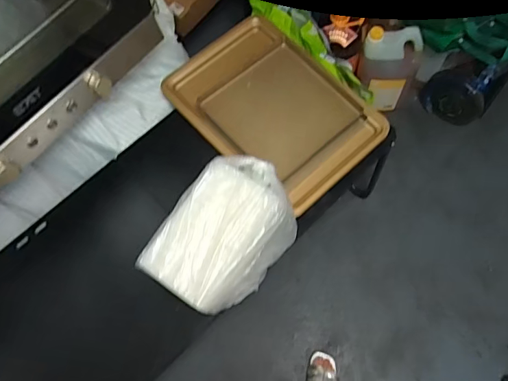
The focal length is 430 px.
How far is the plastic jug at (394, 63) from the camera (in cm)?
149.4
